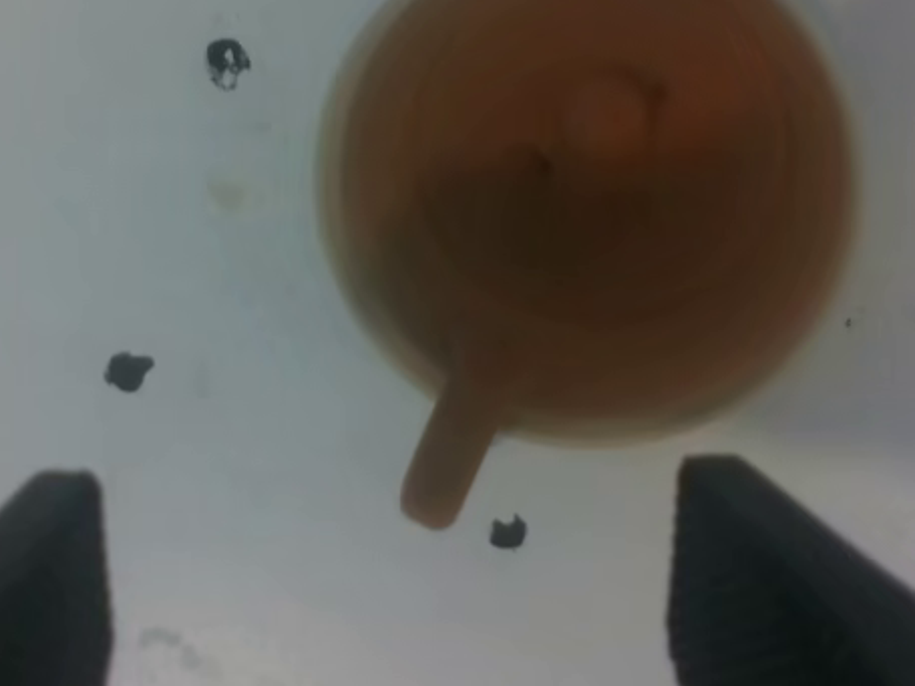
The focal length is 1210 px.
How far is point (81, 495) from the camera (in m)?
0.110
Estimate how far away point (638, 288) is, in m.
0.191
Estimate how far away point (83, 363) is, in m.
0.267
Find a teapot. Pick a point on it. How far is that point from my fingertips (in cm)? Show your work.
Where the fingertips would meet: at (378, 523), depth ≈ 12.0 cm
Teapot: at (598, 176), depth ≈ 18.8 cm
Forward = object depth - fingertip depth = 18.8 - 12.0 = 6.8 cm
Right of the fingertips ≈ 3.7 cm
Down from the fingertips ≈ -3.6 cm
Straight-line distance = √(forward² + right² + down²) = √(6.8² + 3.7² + (-3.6)²) = 8.5 cm
